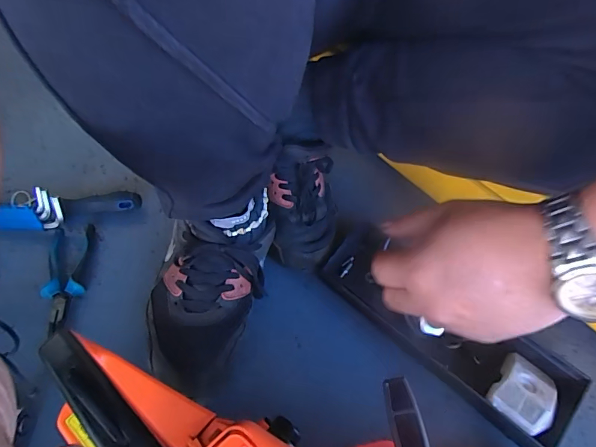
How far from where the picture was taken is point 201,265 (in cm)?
41.9

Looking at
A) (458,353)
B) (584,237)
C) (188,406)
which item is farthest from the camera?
(458,353)

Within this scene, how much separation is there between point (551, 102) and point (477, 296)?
0.482 feet

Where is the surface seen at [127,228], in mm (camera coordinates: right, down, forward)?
(-236, 8, 554)

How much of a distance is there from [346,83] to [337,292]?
24.4cm

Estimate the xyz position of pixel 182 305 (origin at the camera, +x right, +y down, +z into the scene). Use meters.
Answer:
(-0.118, 0.084, 0.412)

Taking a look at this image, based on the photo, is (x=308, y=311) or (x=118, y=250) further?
(x=118, y=250)

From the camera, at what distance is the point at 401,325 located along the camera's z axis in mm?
469

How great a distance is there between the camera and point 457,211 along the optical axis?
25.4 cm

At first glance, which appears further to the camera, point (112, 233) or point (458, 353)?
point (112, 233)

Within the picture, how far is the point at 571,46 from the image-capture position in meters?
0.27

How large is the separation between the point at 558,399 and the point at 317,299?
26.1cm

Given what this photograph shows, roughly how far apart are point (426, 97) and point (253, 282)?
0.26 m

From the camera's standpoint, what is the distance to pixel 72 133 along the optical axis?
0.71 meters

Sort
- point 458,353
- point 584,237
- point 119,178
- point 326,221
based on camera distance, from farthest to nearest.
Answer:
1. point 119,178
2. point 326,221
3. point 458,353
4. point 584,237

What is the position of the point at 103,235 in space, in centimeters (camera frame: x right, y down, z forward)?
(-26.2, 1.7, 54.1)

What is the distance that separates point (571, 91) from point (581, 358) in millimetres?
331

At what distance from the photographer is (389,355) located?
17.83 inches

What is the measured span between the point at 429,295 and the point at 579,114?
154 mm

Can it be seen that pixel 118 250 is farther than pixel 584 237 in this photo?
Yes

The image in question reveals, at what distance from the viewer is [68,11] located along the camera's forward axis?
0.15m

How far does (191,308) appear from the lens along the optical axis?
1.345ft

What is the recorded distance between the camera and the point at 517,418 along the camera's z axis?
378 millimetres
